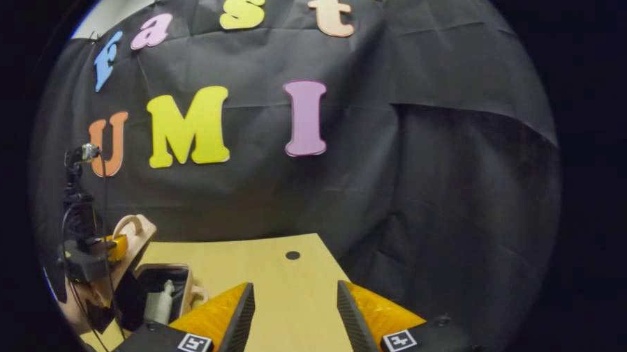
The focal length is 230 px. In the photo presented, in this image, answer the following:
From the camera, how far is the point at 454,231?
75.3 centimetres

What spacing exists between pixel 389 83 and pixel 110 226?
146.9 centimetres

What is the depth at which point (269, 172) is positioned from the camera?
87.5 centimetres

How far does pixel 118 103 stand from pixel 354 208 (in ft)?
3.833

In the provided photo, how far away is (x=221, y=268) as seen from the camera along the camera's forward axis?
2.322 feet

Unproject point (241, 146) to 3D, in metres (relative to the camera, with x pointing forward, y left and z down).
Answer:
(0.829, 0.264, -0.131)

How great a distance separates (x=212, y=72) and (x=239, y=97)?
0.163 meters

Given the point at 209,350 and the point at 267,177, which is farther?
the point at 267,177

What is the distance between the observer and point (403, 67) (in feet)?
2.808

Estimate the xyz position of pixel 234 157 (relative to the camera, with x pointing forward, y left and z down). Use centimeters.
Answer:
(82.9, 29.5, -8.7)

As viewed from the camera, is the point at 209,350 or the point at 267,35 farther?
the point at 267,35

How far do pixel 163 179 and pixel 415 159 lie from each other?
1.046m

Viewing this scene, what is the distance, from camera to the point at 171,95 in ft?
2.345

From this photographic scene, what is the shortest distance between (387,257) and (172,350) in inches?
46.36

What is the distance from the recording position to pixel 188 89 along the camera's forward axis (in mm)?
722

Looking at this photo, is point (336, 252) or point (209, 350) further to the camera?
point (336, 252)

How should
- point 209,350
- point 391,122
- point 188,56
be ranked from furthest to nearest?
point 391,122 → point 188,56 → point 209,350

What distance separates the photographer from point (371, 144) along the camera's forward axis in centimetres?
98.4

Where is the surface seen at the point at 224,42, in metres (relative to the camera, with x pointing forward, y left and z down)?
(0.712, 0.323, -0.619)

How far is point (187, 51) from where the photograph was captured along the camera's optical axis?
2.232ft

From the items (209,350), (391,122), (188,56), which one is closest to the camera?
(209,350)

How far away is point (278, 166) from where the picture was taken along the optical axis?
880 millimetres

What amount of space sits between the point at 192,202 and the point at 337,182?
0.611 meters
